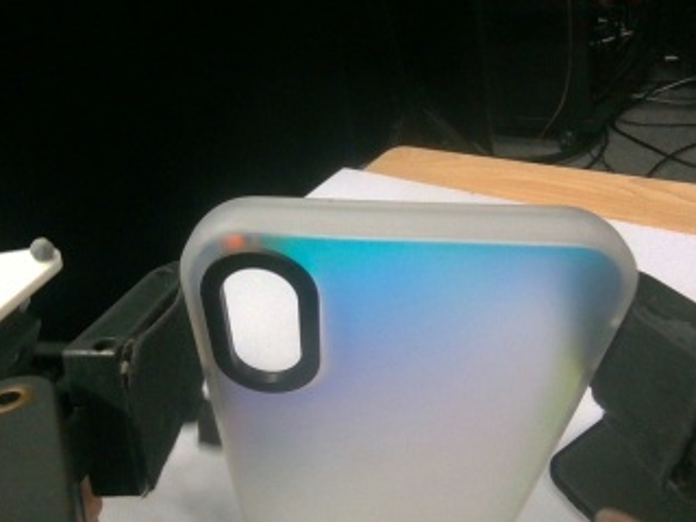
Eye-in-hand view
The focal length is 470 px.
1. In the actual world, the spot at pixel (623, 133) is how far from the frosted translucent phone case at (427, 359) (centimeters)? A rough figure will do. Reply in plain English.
A straight line from the spot at pixel (623, 133) to the frosted translucent phone case at (427, 359) would be 184 centimeters long.
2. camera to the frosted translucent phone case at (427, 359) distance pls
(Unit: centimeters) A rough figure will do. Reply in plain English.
The frosted translucent phone case at (427, 359) sits 8 centimeters from the camera.
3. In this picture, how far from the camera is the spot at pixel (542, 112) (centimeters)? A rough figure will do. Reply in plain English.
The spot at pixel (542, 112) is at a depth of 147 centimeters.
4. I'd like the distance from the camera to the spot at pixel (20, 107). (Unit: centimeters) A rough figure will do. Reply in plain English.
Measured from the camera, the spot at pixel (20, 107) is 79 centimeters away.
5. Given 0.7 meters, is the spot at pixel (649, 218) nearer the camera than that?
Yep.
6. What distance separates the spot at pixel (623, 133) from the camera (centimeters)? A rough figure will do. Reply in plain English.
The distance between the lens and the spot at pixel (623, 133) is 160 centimeters.
